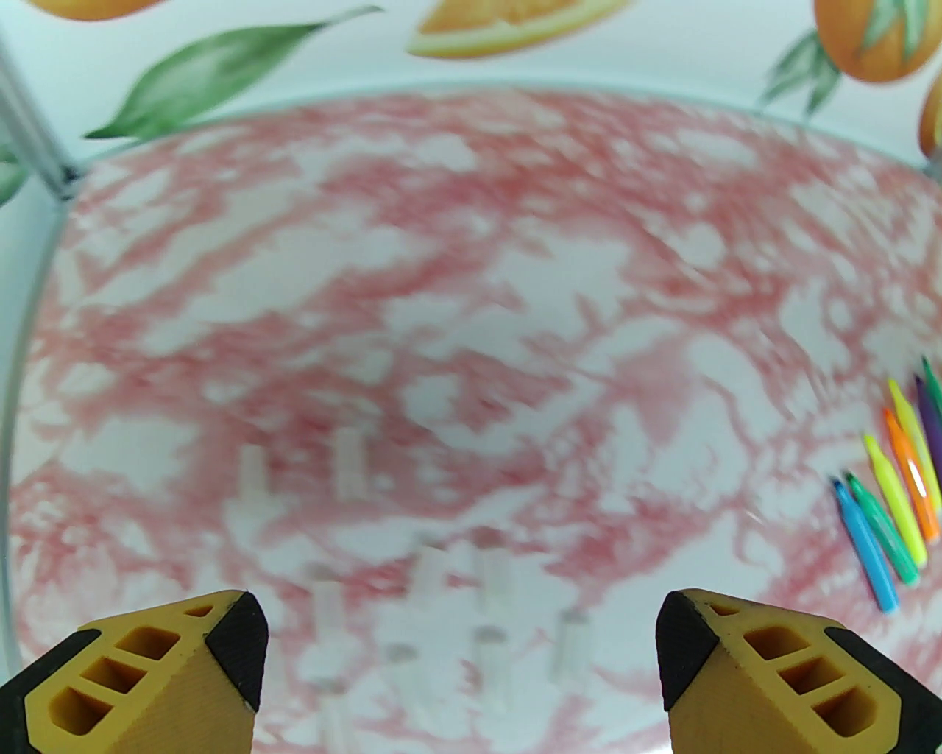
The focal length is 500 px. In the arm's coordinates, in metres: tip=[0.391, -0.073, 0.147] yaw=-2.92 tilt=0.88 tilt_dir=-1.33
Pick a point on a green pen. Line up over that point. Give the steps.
Green pen: pixel (862, 495)
Spot straight below the gripper: (438, 593)
Gap right in the picture: about 0.273 m
Gap up in the picture: about 0.023 m
Picture right, in the arm's axes = (cos(yaw), sin(yaw)) = (cos(-2.92), sin(-2.92)) = (-0.976, -0.220)
Picture up, in the arm's axes = (-sin(yaw), cos(yaw)) = (0.220, -0.976)
Move = gap right * picture right + gap up * picture up = 0.273 * (-0.976, -0.220) + 0.023 * (0.220, -0.976) = (-0.261, -0.083) m
Target = tip + move = (0.391, -0.073) + (-0.261, -0.083) = (0.130, -0.156) m
Length of the move = sqrt((-0.261)^2 + (-0.083)^2) = 0.274 m
Already lined up (within 0.02 m)? 0.274 >= 0.02, so no
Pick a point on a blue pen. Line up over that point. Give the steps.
Blue pen: pixel (865, 535)
Spot straight below the gripper: (438, 593)
Gap right in the picture: about 0.272 m
Gap up in the picture: about -0.004 m
Picture right, in the arm's axes = (cos(yaw), sin(yaw)) = (cos(-2.92), sin(-2.92)) = (-0.976, -0.220)
Picture up, in the arm's axes = (-sin(yaw), cos(yaw)) = (0.220, -0.976)
Move = gap right * picture right + gap up * picture up = 0.272 * (-0.976, -0.220) + (-0.004) * (0.220, -0.976) = (-0.266, -0.056) m
Target = tip + move = (0.391, -0.073) + (-0.266, -0.056) = (0.125, -0.129) m
Length of the move = sqrt((-0.266)^2 + (-0.056)^2) = 0.272 m
Already lined up (within 0.02 m)? 0.272 >= 0.02, so no
